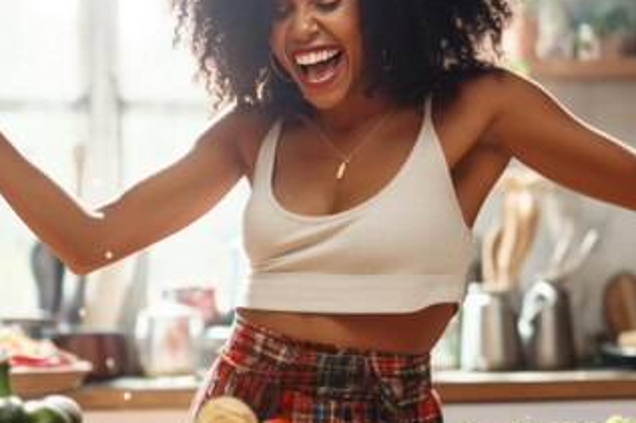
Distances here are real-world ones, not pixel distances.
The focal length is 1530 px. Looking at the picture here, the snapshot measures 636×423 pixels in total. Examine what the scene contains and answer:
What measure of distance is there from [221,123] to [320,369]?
0.54m

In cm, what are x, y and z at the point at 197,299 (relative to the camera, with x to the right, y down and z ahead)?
(-32, 24, 410)

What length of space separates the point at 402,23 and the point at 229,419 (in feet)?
2.83

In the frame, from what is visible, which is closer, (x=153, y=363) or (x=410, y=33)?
(x=410, y=33)

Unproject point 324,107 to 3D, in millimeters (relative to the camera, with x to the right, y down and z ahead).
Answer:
(9, -157, 2292)

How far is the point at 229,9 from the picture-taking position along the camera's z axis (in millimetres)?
2569

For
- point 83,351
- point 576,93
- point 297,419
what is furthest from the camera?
point 576,93

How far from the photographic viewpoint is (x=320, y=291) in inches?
91.9

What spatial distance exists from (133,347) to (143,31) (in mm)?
936

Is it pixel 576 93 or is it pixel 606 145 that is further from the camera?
pixel 576 93

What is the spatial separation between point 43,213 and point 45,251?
157 centimetres

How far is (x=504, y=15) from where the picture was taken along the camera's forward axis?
102 inches

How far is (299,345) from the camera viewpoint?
7.74 ft

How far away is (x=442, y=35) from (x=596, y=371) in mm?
1650

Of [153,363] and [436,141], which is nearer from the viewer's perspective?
[436,141]

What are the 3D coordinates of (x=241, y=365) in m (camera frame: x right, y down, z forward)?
(-0.12, 0.25, 2.42)

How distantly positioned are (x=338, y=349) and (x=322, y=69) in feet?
1.40

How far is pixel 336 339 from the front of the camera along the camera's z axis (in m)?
2.35

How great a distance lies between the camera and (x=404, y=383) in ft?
7.66

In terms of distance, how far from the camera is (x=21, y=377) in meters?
3.25

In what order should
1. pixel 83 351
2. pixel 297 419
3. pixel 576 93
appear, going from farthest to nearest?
pixel 576 93 → pixel 83 351 → pixel 297 419

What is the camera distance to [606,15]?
4253 mm

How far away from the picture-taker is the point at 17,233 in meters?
4.32
